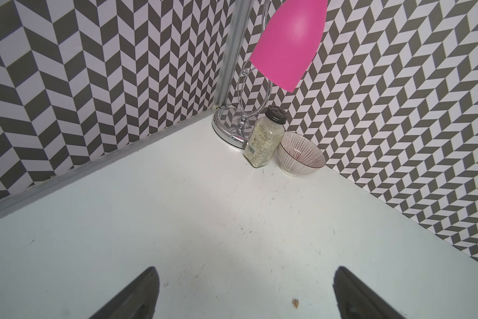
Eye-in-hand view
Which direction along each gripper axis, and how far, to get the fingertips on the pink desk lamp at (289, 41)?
Right: 6.3 centimetres, up: 12.8 centimetres and forward: 21.3 centimetres

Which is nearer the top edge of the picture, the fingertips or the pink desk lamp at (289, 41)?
The pink desk lamp at (289, 41)

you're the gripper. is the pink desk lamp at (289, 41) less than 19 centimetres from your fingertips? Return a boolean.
False

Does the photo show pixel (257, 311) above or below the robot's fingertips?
Below

